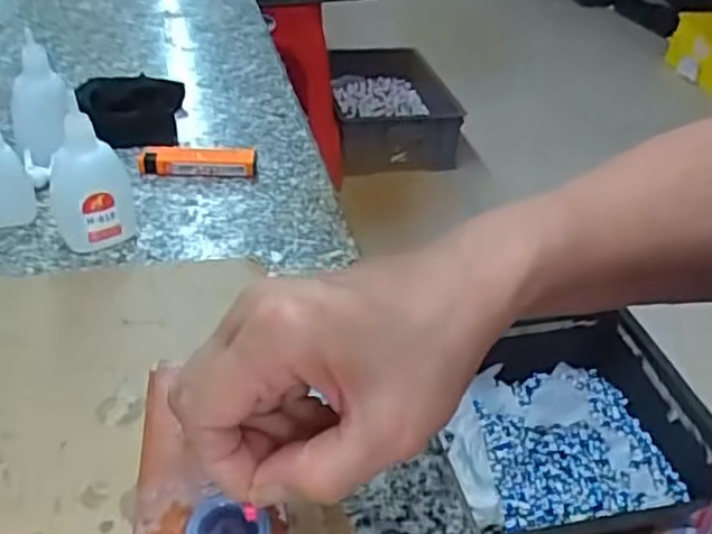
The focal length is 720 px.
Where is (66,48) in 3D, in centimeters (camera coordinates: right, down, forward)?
(-27.4, -20.7, 67.9)

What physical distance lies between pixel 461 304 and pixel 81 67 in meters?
0.53

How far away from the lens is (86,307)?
14.84 inches

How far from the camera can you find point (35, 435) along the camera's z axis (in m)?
0.31

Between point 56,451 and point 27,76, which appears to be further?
point 27,76

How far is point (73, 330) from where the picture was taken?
0.36 metres

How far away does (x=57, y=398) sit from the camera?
0.33m

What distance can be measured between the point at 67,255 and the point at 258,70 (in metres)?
0.31

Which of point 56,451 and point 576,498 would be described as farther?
point 576,498

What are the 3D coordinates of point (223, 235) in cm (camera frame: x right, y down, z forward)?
(-8.3, -2.0, 44.8)

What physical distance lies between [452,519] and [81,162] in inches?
10.81

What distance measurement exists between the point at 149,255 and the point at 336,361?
23.3 cm

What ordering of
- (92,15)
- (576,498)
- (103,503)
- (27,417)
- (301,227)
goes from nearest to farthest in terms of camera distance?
(103,503) → (27,417) → (301,227) → (92,15) → (576,498)

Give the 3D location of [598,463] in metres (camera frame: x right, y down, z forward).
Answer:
(0.335, 0.272, 0.993)

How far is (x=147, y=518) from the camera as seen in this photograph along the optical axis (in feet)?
0.90

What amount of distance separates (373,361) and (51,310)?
0.22 m

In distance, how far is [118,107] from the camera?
0.55 metres

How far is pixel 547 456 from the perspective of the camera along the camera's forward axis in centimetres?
101.2

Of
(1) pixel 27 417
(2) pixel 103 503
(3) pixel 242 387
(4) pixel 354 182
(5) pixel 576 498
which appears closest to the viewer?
(3) pixel 242 387

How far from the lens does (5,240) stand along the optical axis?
43.1 centimetres

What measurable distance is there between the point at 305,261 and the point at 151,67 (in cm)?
33.7

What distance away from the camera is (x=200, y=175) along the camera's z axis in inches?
19.61

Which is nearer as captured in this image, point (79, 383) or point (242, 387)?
point (242, 387)
